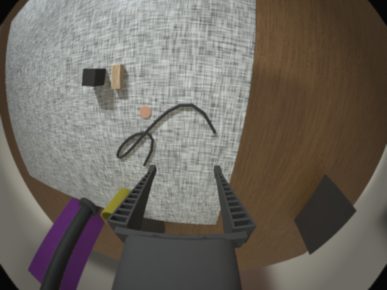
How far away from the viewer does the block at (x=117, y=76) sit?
It's about 0.208 m away.

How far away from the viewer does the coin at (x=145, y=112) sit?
It's about 0.251 m away.

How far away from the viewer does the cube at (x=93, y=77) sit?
It's about 0.188 m away.

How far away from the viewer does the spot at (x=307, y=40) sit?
It's about 0.623 m away.

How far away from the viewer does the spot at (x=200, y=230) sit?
It's about 1.607 m away.

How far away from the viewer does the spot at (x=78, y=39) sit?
It's about 0.173 m away.

